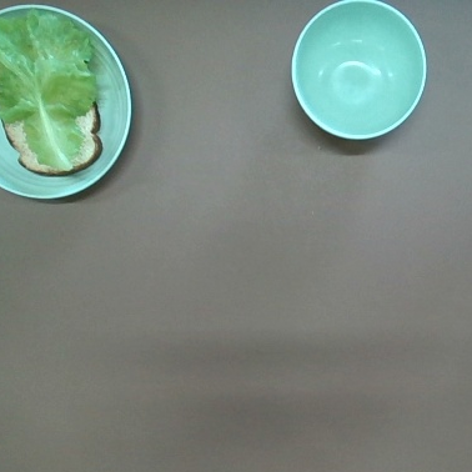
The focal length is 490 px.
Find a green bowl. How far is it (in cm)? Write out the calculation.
Position in the image: (357, 68)
Edge pixels: (292, 69), (425, 69)
Size in pixels = 425 - 292 = 133 px
True size ≈ 13.3 cm
Distance from the camera = focal length × true size / size in pixels = 490 × 13.3 / 133 = 49.0 cm
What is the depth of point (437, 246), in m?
0.554
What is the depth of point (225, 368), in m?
0.576
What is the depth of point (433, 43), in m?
0.525
